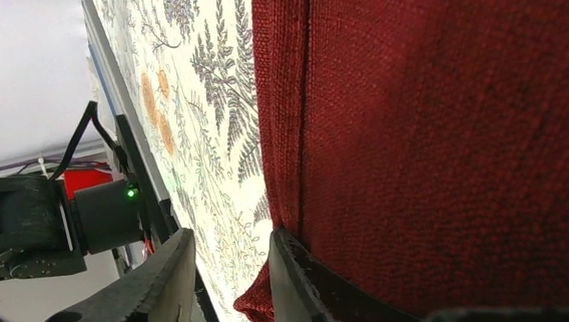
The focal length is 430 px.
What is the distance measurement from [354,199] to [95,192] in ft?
1.097

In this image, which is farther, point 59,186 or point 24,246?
point 59,186

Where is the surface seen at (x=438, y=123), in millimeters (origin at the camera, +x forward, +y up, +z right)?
(77, 6, 26)

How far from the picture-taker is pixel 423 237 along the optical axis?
8.6cm

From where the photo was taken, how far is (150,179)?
14.46 inches

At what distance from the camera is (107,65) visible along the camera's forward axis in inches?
17.67

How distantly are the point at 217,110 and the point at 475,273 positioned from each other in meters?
0.129

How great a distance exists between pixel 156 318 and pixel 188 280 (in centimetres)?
4.8

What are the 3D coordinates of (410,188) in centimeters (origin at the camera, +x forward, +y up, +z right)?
(8.6, -0.5, 2.4)

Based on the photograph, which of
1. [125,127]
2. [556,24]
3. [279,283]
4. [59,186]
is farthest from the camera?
[125,127]

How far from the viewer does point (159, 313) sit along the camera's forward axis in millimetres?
80

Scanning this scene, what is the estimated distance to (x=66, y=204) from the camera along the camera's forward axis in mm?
370

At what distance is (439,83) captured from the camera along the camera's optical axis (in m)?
0.074

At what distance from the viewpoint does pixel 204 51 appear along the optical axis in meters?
0.182

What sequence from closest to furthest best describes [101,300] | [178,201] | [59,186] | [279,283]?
[101,300]
[279,283]
[178,201]
[59,186]

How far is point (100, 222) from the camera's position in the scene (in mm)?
368

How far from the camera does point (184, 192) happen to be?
10.93 inches

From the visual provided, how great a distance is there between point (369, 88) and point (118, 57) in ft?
1.167

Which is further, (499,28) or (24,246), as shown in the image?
(24,246)

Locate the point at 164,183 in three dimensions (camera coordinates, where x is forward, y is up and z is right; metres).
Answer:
(0.334, -0.017, -0.095)

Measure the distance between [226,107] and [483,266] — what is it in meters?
0.121

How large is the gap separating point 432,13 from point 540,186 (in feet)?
0.100

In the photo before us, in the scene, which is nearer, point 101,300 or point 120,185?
point 101,300
